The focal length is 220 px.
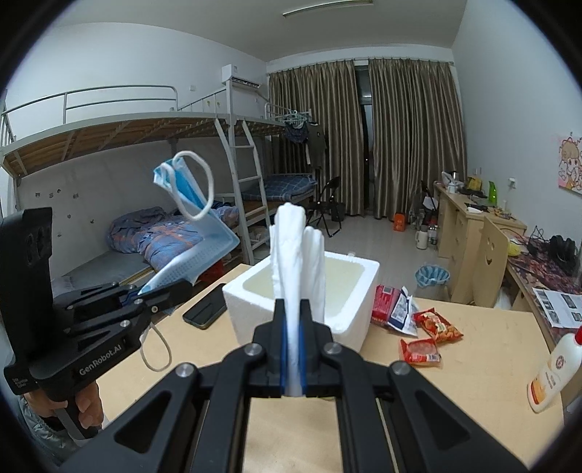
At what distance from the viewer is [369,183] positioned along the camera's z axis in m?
3.517

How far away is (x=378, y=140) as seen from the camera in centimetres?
298.1

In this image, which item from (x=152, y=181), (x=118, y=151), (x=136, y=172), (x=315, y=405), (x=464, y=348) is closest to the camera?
(x=315, y=405)

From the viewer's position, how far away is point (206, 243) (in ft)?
0.579

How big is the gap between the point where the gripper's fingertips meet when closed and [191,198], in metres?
0.103

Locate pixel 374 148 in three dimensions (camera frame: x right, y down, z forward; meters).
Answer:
(1.308, -1.549, 3.059)

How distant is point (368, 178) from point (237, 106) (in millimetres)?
2461

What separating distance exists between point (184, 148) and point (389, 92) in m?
3.048

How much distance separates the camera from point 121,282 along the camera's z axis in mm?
1109

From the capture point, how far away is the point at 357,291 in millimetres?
272

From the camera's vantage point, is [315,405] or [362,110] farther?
[362,110]

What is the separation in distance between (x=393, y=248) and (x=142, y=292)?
8.746 ft

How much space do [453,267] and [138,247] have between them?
2.427m

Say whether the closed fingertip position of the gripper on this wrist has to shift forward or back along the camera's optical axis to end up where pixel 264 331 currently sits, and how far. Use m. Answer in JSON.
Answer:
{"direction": "back", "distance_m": 0.038}

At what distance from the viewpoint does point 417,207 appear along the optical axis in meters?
2.738

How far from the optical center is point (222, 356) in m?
0.366

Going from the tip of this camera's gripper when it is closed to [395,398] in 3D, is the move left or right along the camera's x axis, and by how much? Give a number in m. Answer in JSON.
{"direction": "right", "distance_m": 0.032}

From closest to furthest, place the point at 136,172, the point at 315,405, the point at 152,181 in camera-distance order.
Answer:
the point at 315,405
the point at 136,172
the point at 152,181

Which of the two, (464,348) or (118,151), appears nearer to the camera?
(464,348)

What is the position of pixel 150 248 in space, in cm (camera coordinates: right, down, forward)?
(-91.0, 0.4, 124.4)

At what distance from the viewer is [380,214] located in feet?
11.171

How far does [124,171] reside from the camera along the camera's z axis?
169.8 cm

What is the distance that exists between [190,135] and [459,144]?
3713 mm

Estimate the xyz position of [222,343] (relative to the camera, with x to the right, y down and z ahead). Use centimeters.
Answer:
(-13.5, 18.9, 39.8)

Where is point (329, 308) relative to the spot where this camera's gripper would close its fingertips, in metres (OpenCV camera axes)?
(0.062, 0.063, 0.223)

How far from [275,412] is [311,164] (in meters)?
3.402

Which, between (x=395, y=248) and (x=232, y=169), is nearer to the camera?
(x=232, y=169)
